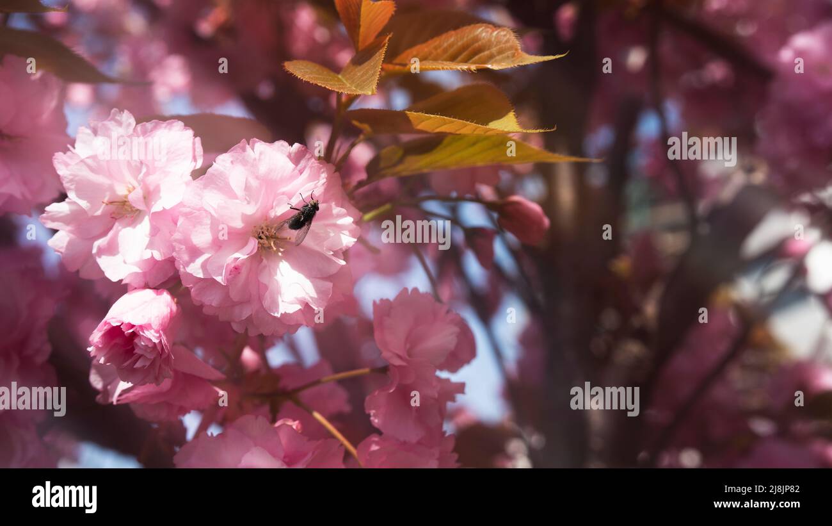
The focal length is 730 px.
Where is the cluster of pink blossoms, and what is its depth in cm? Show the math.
Position in the image: (244, 293)
Edge pixels: (57, 153), (454, 462)
Apparent size = sqrt((454 - 57)**2 + (462 - 153)**2) = 503 px
Physical size ~ 11.1 cm
Depth = focal length * physical size / apparent size = 730 * 11.1 / 503 = 16.1 cm
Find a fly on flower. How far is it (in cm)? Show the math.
Position in the image: (302, 218)
Edge pixels: (294, 245), (313, 192)
Apparent size = sqrt((313 - 294)**2 + (245 - 192)**2) = 56 px
Physical size ~ 1.2 cm
Depth = focal length * physical size / apparent size = 730 * 1.2 / 56 = 15.6 cm
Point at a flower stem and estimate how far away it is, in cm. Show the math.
Position in the image: (338, 378)
Edge pixels: (288, 391), (386, 365)
Apparent size = sqrt((386 - 288)**2 + (391 - 365)**2) = 101 px
Physical size ~ 2.6 cm
Depth = focal length * physical size / apparent size = 730 * 2.6 / 101 = 18.8 cm
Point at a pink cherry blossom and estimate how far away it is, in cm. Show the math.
Position in the image: (260, 241)
Edge pixels: (260, 141), (271, 333)
Apparent size = sqrt((271 - 260)**2 + (333 - 141)**2) = 192 px
Physical size ~ 4.1 cm
Depth = focal length * physical size / apparent size = 730 * 4.1 / 192 = 15.6 cm
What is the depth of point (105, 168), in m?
0.16
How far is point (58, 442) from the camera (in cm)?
19.3
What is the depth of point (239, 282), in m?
0.15
